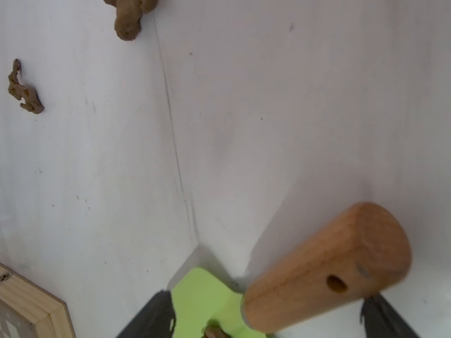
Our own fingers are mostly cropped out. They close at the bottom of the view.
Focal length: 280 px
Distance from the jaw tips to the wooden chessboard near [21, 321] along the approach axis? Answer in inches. About 4.1 inches along the axis.
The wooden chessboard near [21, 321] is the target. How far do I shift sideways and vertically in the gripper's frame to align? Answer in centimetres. Go 22.7 centimetres left and 16.3 centimetres down.
